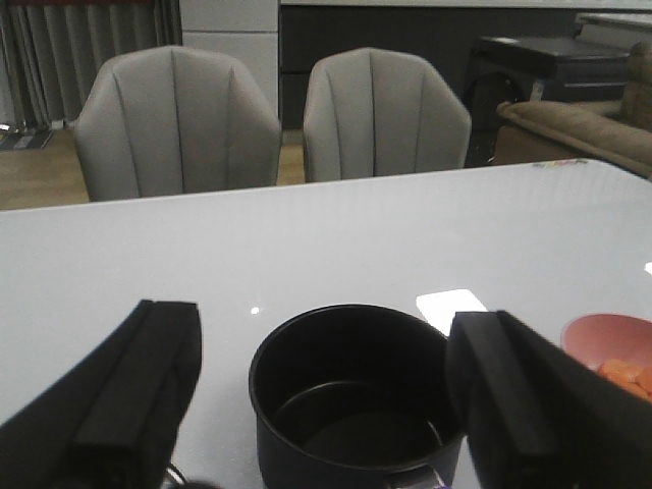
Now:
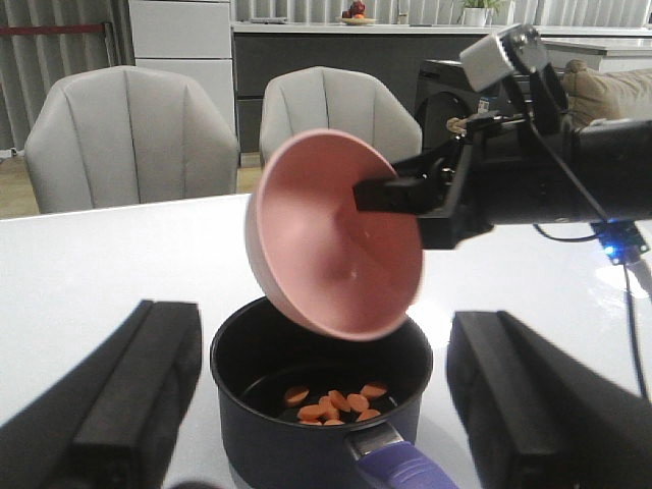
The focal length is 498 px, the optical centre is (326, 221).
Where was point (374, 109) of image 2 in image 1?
[422, 94]
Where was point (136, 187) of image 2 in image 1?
[180, 172]
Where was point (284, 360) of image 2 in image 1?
[322, 375]
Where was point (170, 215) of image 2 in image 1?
[212, 207]
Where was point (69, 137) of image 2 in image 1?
[117, 119]
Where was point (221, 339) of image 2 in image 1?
[259, 360]
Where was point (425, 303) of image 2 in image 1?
hidden
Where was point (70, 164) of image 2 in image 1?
[118, 146]
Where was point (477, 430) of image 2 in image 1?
on the gripper
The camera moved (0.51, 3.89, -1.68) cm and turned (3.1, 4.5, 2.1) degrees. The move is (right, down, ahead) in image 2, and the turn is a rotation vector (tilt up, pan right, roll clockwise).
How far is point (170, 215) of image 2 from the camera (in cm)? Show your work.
Same point in image 1: (212, 207)
Lens distortion: small
Corrected for the turn = (212, 207) rotated by (-3.1, -4.5, -2.1) degrees = (170, 239)
Parallax in y = 239 - 215 = 24 px
Pixels from centre = 239 - 221 = 18 px
Depth = (focal length × move down - pixels from centre × move ahead) / parallax = (498 × 3.89 - 18 × (-1.68)) / 24 = (1937.22 - (-30.24)) / 24 = 1967.46 / 24 = 82.0 cm
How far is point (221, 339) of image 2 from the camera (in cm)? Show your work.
Same point in image 1: (259, 360)
Lens distortion: small
Corrected for the turn = (259, 360) rotated by (-3.1, -4.5, -2.1) degrees = (223, 395)
Parallax in y = 395 - 339 = 56 px
Pixels from centre = 395 - 221 = 174 px
Depth = (focal length × move down - pixels from centre × move ahead) / parallax = (498 × 3.89 - 174 × (-1.68)) / 56 = (1937.22 - (-292.32)) / 56 = 2229.54 / 56 = 39.8 cm
